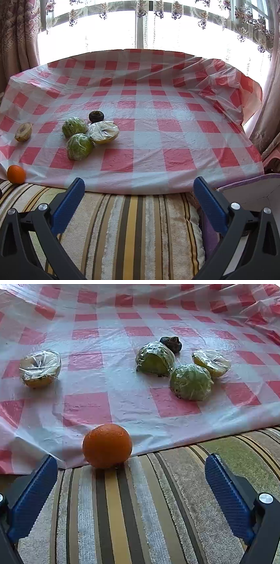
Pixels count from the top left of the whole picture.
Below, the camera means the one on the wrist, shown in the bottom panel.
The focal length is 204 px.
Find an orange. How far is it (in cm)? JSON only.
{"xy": [107, 445], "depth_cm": 16.6}
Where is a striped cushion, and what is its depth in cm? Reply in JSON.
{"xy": [164, 514], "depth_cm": 13.0}
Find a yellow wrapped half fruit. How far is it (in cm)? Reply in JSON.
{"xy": [211, 362], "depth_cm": 29.2}
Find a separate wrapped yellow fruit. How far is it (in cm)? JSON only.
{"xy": [39, 369], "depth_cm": 25.2}
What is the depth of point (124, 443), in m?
0.17
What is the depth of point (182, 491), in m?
0.15
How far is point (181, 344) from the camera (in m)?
0.36
